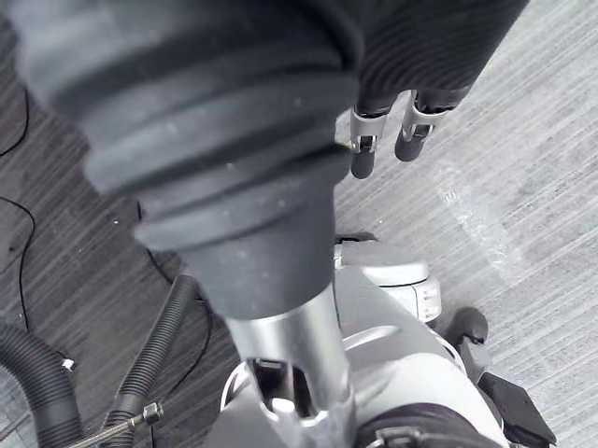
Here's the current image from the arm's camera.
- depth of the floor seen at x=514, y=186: 56 cm
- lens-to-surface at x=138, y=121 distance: 6 cm
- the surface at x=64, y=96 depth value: 6 cm
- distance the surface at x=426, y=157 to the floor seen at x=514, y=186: 17 cm
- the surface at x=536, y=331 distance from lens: 57 cm
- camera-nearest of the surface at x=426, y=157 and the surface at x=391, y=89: the surface at x=391, y=89
